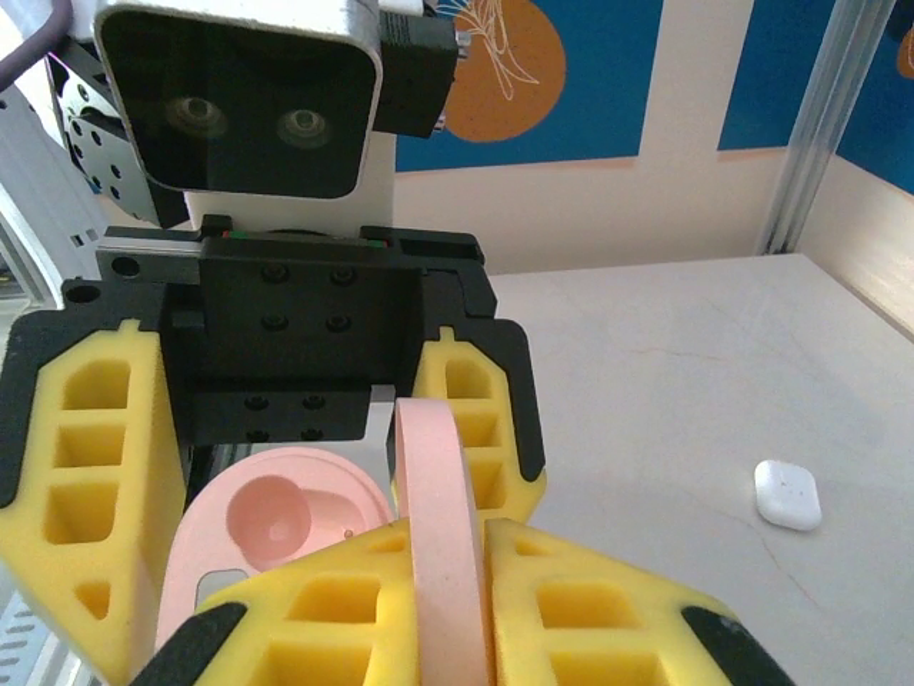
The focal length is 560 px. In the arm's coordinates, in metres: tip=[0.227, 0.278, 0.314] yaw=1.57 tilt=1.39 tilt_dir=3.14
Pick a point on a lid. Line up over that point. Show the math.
Lid: at (439, 500)
Going straight down, the gripper lands at: (462, 543)
Offset right in the image: about -0.003 m
Offset up in the image: about -0.009 m (as if seen from straight overhead; perspective puts the point's pixel above the landing spot)
Image right, in the arm's axes = (cos(yaw), sin(yaw)) = (cos(1.57), sin(1.57)) = (0.001, 1.000)
Image up, in the arm's axes = (-sin(yaw), cos(yaw)) = (-1.000, 0.001)
Move = offset right * image right + offset up * image up = -0.003 * (0.001, 1.000) + (-0.009) * (-1.000, 0.001) = (0.009, -0.003) m
New position = tip + move = (0.227, 0.278) + (0.009, -0.003) = (0.236, 0.275) m
Distance to move = sqrt(0.009^2 + (-0.003)^2) = 0.009 m
Already lined up (within 0.02 m)? 0.009 < 0.02, so yes
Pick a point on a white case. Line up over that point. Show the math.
White case: at (789, 493)
Going straight down, the gripper lands at: (462, 543)
Offset right in the image: about 0.258 m
Offset up in the image: about 0.224 m
Image right, in the arm's axes = (cos(yaw), sin(yaw)) = (cos(1.57), sin(1.57)) = (0.001, 1.000)
Image up, in the arm's axes = (-sin(yaw), cos(yaw)) = (-1.000, 0.001)
Move = offset right * image right + offset up * image up = 0.258 * (0.001, 1.000) + 0.224 * (-1.000, 0.001) = (-0.224, 0.258) m
New position = tip + move = (0.227, 0.278) + (-0.224, 0.258) = (0.003, 0.536) m
Distance to move = sqrt((-0.224)^2 + 0.258^2) = 0.342 m
Already lined up (within 0.02 m)? 0.342 >= 0.02, so no
